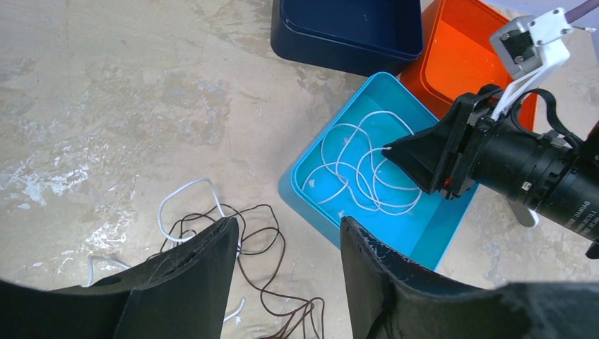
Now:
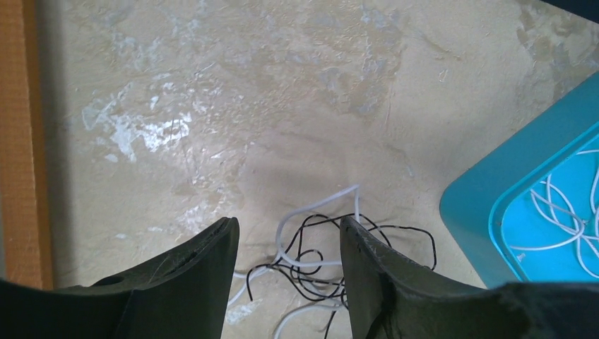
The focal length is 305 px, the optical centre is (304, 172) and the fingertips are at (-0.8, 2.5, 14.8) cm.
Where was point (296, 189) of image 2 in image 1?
[175, 200]
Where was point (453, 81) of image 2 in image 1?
[266, 114]
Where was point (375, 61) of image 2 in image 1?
[212, 110]
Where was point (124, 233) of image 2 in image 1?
[40, 261]
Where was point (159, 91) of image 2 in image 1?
[61, 153]
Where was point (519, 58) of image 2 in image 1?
[303, 95]
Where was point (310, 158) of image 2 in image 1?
[181, 177]
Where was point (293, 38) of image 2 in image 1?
[155, 105]
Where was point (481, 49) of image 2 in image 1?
[278, 93]
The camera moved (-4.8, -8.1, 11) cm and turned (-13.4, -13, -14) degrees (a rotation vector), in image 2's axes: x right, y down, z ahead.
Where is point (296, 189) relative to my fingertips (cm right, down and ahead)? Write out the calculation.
Match in image 1: (175, 200)
Lens distortion: small
Without the rotation = (175, 200) rotated by (13.4, 13, 14) degrees = (255, 107)
Shift in y = 107 - 189 = -82 px
Pixels from centre = 107 - 172 = -65 px
Depth = (focal length · move down - pixels from centre · move ahead) / shift = (305 · (-8.1) - (-65) · 11) / (-82) = (-2470.5 - (-715)) / (-82) = -1755.5 / (-82) = 21.4 cm
Right of the camera = (x - centre x) · depth / focal length = (296 - 304) · 21.4 / 305 = -0.6 cm
Down from the camera = (y - centre y) · depth / focal length = (189 - 172) · 21.4 / 305 = 1.2 cm
From the fingertips = (right, down, depth) - fingertips = (-0.6, 1.2, 21.4) - (-0.8, 2.5, 14.8) = (0.2, -1.3, 6.6) cm
If I closed now, would that point be between the fingertips? no
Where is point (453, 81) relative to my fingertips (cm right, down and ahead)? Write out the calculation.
Match in image 1: (266, 114)
Lens distortion: small
Without the rotation = (266, 114) rotated by (13.4, 13, 14) degrees = (361, 36)
Shift in x = 361 - 453 = -92 px
Pixels from centre = 361 - 304 = 57 px
Depth = (focal length · move right - pixels from centre · move ahead) / shift = (305 · (-4.8) - 57 · 11) / (-92) = (-1464 - 627) / (-92) = -2091 / (-92) = 22.7 cm
Right of the camera = (x - centre x) · depth / focal length = (453 - 304) · 22.7 / 305 = 11.1 cm
Down from the camera = (y - centre y) · depth / focal length = (81 - 172) · 22.7 / 305 = -6.8 cm
From the fingertips = (right, down, depth) - fingertips = (11.1, -6.8, 22.7) - (-0.8, 2.5, 14.8) = (11.9, -9.3, 7.9) cm
If I closed now, would that point be between the fingertips? no
